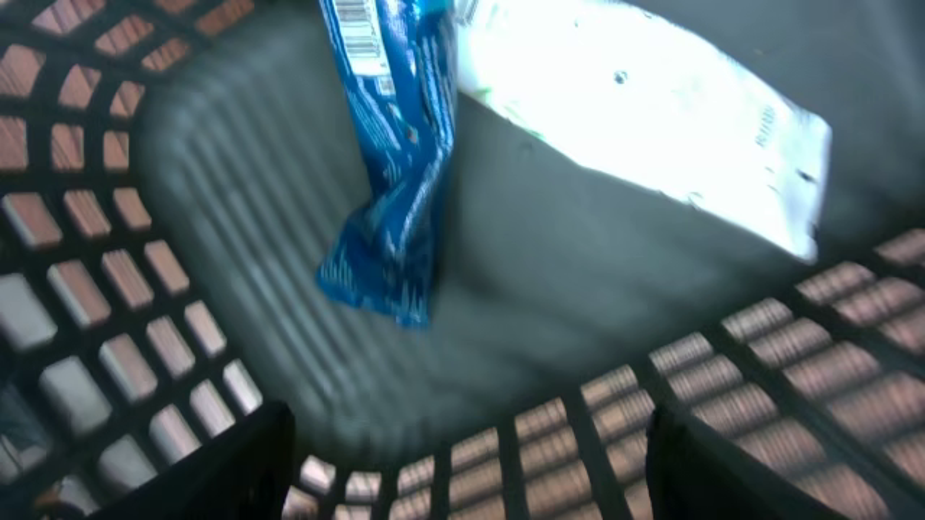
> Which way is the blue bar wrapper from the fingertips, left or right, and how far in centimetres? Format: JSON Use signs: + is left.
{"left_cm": 2.3}
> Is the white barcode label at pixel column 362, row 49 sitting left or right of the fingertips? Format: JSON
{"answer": "left"}
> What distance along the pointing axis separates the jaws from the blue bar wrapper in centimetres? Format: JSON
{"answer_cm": 10.4}
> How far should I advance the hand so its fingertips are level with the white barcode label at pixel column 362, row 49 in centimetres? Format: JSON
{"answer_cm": 10.8}
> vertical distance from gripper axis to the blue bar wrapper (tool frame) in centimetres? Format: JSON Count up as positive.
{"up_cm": 7.1}
